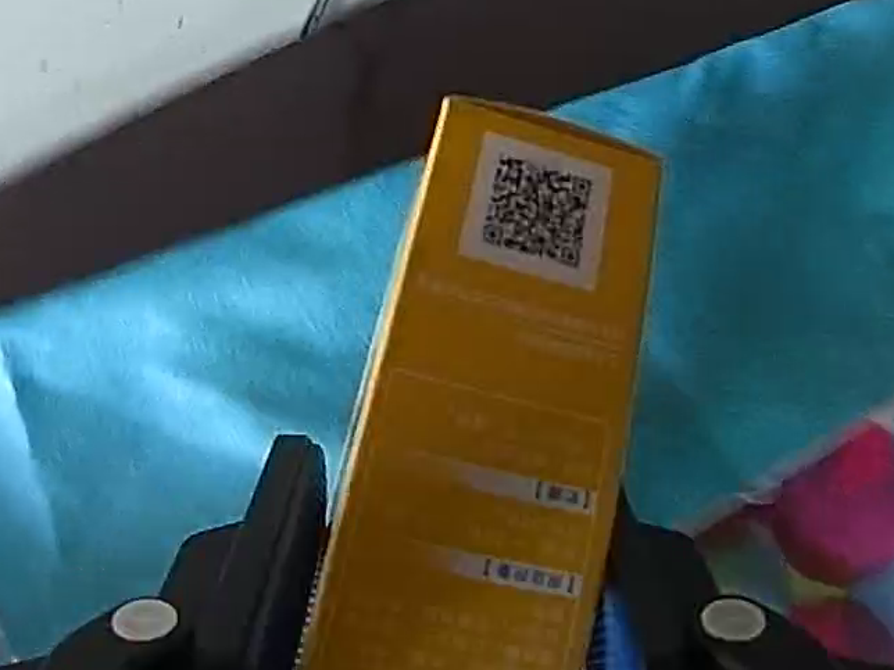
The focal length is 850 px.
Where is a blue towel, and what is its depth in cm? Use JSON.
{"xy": [878, 169], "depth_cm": 16.2}
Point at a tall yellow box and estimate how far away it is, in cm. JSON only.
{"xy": [446, 645], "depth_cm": 8.0}
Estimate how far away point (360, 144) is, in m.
0.192
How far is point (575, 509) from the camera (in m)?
0.087
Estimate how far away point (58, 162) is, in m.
0.204
